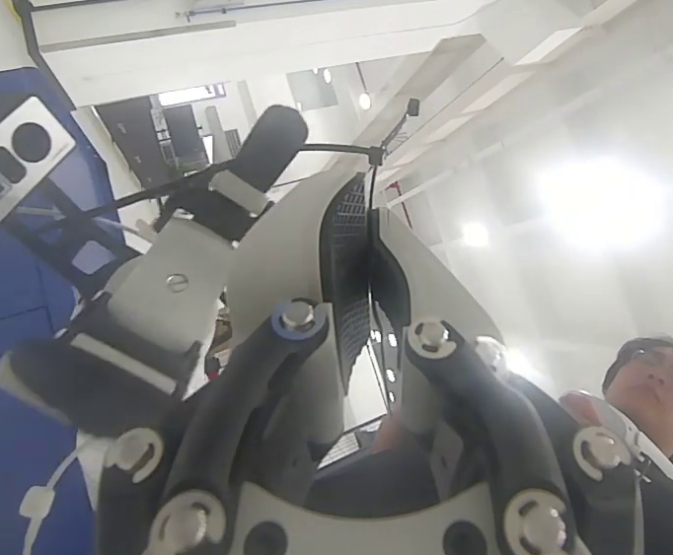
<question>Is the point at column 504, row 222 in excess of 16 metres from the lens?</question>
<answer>No.</answer>
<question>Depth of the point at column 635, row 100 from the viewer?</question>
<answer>Close to 5.88 metres.</answer>
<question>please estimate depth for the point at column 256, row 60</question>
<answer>Estimated at 5.18 metres.</answer>
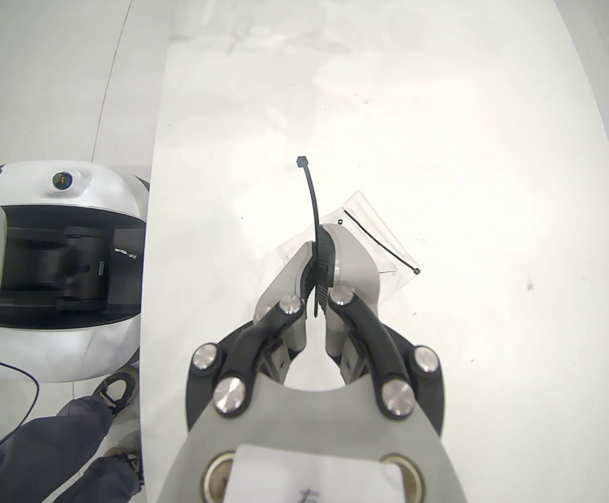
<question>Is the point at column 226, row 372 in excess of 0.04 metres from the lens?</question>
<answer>Yes.</answer>
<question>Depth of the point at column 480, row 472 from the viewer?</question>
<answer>Close to 0.21 metres.</answer>
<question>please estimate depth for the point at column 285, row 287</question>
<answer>Estimated at 0.10 metres.</answer>
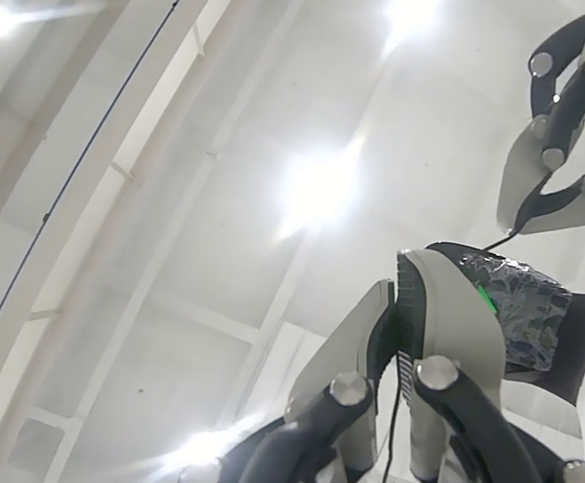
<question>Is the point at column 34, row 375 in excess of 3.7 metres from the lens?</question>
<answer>Yes.</answer>
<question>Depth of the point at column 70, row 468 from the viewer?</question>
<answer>Close to 6.00 metres.</answer>
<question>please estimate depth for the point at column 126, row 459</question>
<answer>Estimated at 6.18 metres.</answer>
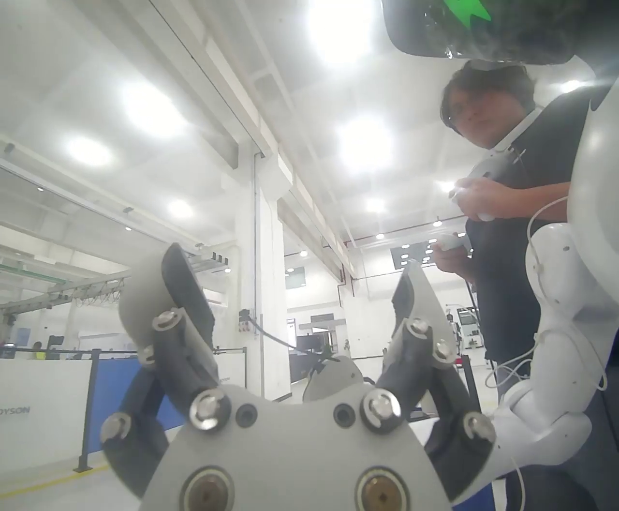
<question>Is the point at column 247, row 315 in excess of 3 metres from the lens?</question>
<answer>Yes.</answer>
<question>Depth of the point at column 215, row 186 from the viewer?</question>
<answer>Close to 6.49 metres.</answer>
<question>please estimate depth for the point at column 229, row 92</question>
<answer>Estimated at 5.04 metres.</answer>
